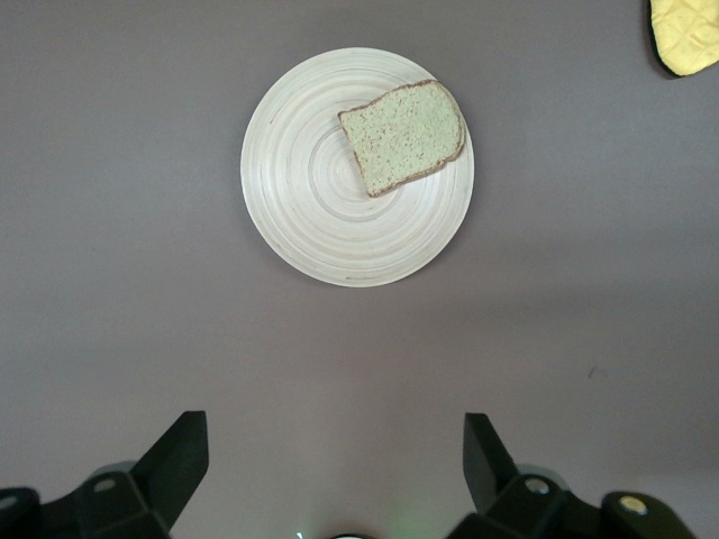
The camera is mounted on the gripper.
Operator: Give me the direct distance from the plate @ column 316, row 202 to the toast @ column 402, row 137. (Unit: mm) Tell me briefly.
Robot: Around 145 millimetres.
Operator: Give the depth of the plate relative to the camera. (Unit: mm) Tell me briefly.
Robot: 598 millimetres or so.
Operator: I'm curious how wide the toast is. (Unit: mm) Tell me briefly.
Robot: I'd put it at 143 millimetres.
